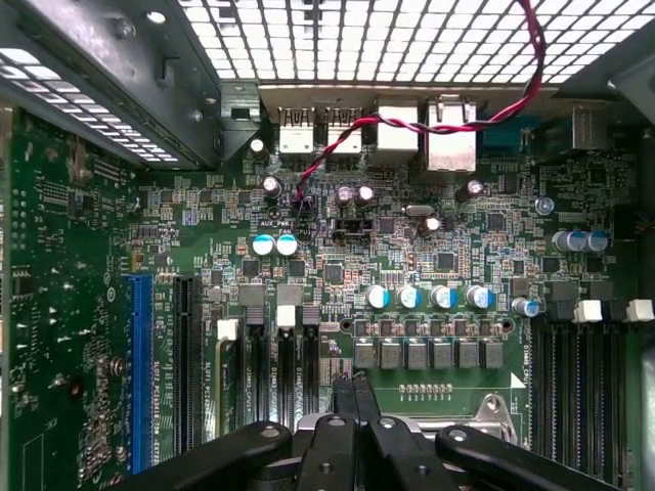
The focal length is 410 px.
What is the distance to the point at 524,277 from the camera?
167 mm

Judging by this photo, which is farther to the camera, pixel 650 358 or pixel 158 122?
pixel 650 358

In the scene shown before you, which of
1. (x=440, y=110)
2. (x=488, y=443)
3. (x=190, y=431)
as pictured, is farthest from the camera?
(x=190, y=431)

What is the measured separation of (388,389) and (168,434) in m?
0.092

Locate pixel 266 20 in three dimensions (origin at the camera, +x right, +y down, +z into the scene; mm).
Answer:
(-14, -55, 96)

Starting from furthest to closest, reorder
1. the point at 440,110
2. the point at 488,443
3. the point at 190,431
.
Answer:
the point at 190,431, the point at 440,110, the point at 488,443

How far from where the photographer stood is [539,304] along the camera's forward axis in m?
0.162

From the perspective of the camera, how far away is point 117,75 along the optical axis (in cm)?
8.7

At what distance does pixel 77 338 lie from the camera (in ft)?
0.386

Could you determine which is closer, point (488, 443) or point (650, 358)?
point (488, 443)

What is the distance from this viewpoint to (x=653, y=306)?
0.531 feet

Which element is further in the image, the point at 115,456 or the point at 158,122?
the point at 115,456

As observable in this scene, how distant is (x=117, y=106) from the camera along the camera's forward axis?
9.6 centimetres

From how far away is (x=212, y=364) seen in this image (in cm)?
16.4

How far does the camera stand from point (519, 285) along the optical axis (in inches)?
6.50

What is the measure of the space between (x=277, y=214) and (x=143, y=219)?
5.5 cm

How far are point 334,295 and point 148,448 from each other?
97 mm

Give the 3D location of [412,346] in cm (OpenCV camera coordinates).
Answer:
(3.4, 3.7, 15.9)

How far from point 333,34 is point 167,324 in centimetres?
12.5

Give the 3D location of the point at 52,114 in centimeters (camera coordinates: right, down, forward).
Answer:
(-6.7, -3.4, 9.8)

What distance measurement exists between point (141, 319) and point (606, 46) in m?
0.174

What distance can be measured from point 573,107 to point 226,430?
170 millimetres

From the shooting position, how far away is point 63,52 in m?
0.073
